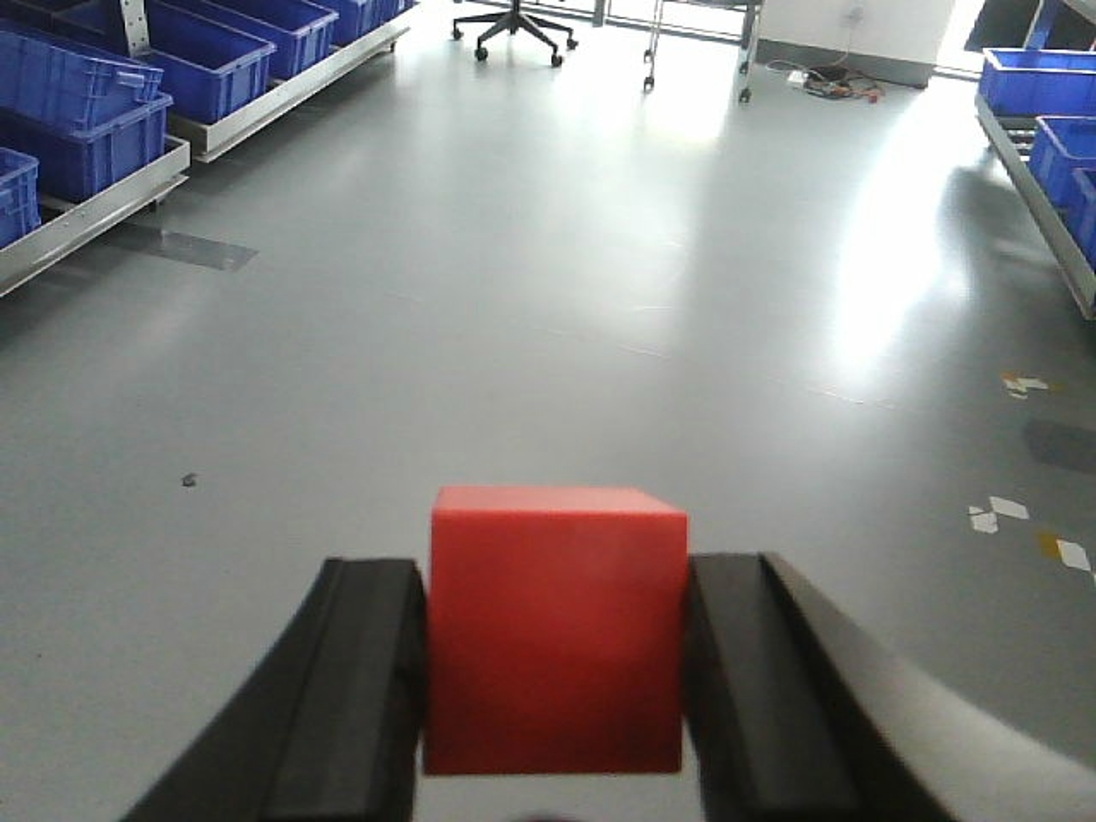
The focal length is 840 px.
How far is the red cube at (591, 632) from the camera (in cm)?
10.6
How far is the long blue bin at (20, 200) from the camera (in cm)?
165.0
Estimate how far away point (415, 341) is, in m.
1.977
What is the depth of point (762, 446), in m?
1.767
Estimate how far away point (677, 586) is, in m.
0.108
